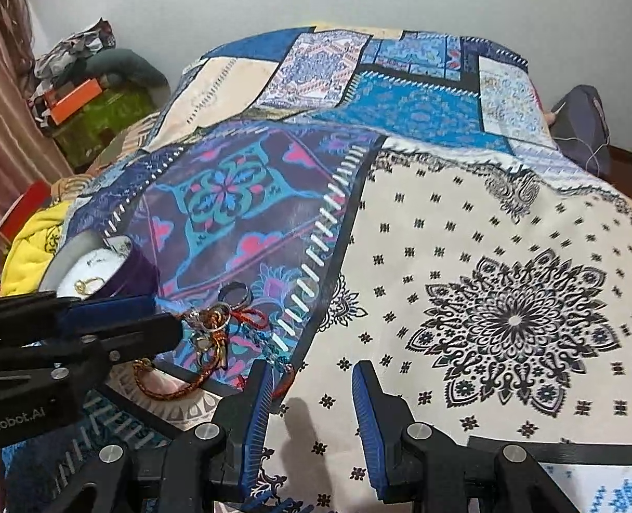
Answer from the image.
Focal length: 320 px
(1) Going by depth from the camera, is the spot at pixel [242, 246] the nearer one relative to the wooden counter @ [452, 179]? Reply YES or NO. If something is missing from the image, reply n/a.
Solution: n/a
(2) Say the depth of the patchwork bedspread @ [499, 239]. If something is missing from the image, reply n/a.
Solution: approximately 18.1 cm
